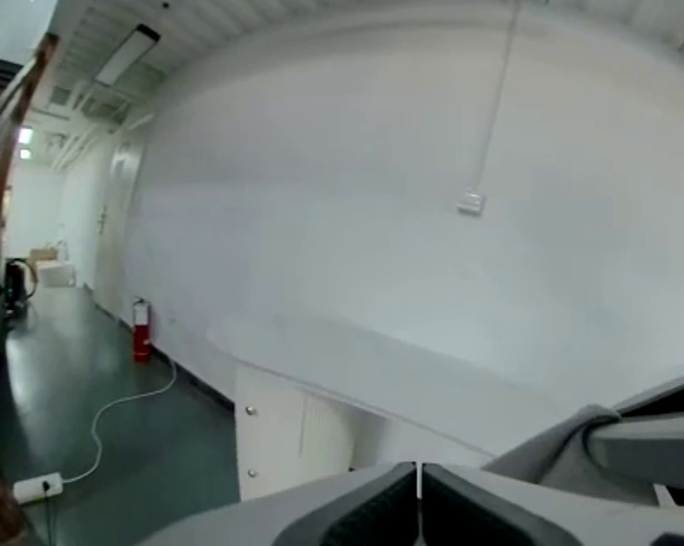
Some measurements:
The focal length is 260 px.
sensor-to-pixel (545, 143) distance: 0.763 metres.
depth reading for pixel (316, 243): 1.171 metres.
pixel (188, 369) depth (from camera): 1.671 metres.
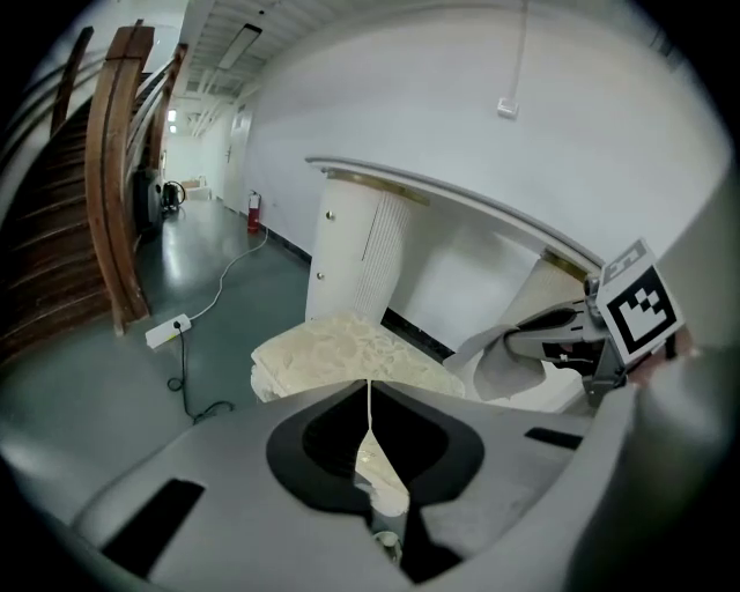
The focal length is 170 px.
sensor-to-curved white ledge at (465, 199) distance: 0.298 metres.
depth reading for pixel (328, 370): 0.257 metres.
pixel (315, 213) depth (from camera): 1.287 metres.
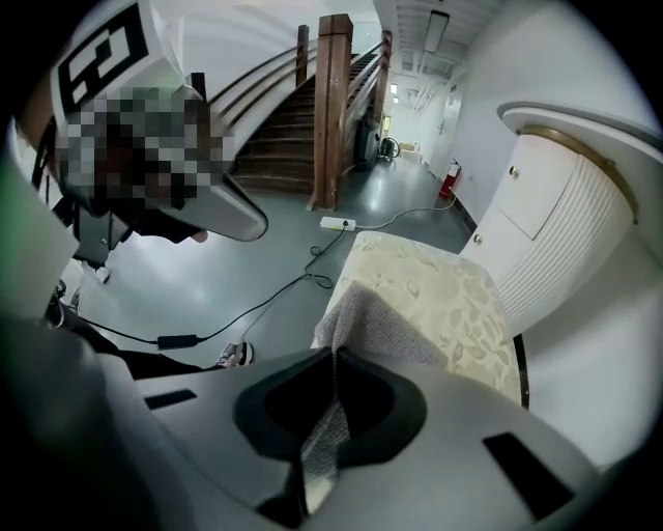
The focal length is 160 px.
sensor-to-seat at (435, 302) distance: 0.152 metres.
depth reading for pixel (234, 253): 0.818 metres.
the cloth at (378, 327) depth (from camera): 0.119 metres.
